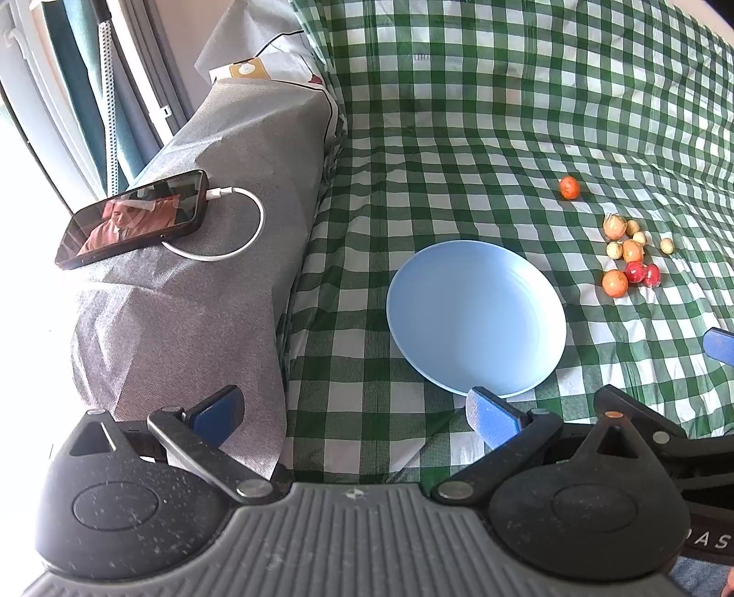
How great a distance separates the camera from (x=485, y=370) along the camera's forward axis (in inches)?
12.26

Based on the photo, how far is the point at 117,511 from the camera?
1.67 inches

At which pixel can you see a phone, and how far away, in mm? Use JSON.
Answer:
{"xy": [130, 217], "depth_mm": 235}

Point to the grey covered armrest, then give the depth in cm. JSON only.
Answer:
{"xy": [192, 276], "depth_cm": 23.1}

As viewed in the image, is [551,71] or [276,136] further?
[551,71]

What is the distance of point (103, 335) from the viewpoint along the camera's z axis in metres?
0.187

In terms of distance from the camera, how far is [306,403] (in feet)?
1.000

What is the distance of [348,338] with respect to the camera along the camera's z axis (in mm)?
344

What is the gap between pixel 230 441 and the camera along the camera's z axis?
0.725ft

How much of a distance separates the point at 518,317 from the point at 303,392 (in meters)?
0.237

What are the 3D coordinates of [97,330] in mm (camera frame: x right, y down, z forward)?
(-181, 17, 187)

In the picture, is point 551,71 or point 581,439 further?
point 551,71

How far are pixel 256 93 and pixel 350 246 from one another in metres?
0.252

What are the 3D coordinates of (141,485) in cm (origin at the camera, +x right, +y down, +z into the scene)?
(-4.4, 3.6, 5.2)

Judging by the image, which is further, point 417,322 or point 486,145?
point 486,145

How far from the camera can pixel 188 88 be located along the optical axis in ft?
2.389

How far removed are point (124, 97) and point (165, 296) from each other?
684 mm

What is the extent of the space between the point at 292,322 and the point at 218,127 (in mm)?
244

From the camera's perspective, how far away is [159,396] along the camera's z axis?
18.8 centimetres
